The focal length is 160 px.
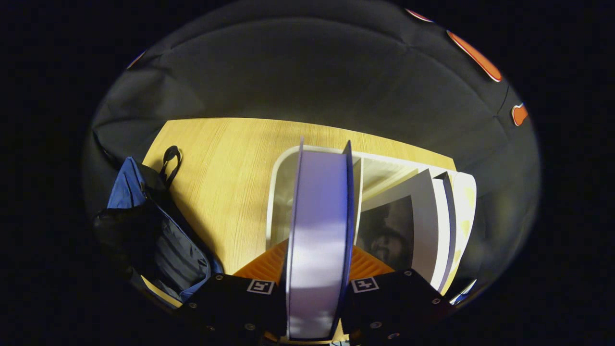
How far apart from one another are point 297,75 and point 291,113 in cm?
13.8

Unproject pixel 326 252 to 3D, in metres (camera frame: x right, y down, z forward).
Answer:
(0.011, 0.052, 0.083)

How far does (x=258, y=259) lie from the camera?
9.5 cm

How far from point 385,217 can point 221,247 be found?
32.6 cm

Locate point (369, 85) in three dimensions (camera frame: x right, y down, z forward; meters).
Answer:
(0.105, -0.180, 0.206)

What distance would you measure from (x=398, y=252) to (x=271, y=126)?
1.309 ft

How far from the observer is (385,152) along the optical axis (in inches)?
15.49

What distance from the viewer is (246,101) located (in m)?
0.28

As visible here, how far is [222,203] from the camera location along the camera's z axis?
0.993 feet

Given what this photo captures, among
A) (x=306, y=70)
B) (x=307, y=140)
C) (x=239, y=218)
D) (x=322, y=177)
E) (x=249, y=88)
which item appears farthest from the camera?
(x=307, y=140)

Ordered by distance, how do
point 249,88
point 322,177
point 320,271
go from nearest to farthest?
point 320,271 → point 322,177 → point 249,88

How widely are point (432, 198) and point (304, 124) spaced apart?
14.47 inches

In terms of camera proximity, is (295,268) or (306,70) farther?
(306,70)

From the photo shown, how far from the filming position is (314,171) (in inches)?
4.03

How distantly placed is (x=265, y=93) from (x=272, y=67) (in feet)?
0.27

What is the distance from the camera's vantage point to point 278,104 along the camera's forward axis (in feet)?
0.99

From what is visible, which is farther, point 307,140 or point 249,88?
point 307,140

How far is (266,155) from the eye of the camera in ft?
1.16

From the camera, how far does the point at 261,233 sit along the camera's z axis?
29.4 centimetres

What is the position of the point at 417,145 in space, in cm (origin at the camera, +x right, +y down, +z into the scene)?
(36.2, -12.0, 40.5)

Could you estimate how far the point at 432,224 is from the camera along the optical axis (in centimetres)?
8.1

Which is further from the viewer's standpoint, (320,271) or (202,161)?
(202,161)

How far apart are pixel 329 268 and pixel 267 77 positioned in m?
0.30
